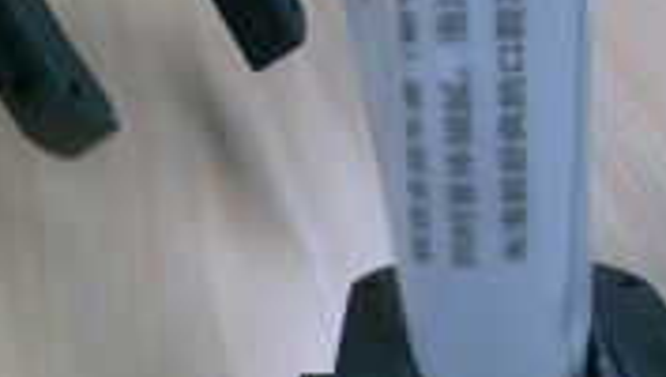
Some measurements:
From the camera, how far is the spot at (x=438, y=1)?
Around 6.6 cm

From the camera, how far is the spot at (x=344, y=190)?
Around 27.6 cm

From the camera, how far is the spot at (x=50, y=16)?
Around 19.3 cm

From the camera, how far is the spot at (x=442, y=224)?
Around 7.2 cm

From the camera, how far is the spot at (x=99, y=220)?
Around 27.1 cm

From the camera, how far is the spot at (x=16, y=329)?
Around 24.3 cm

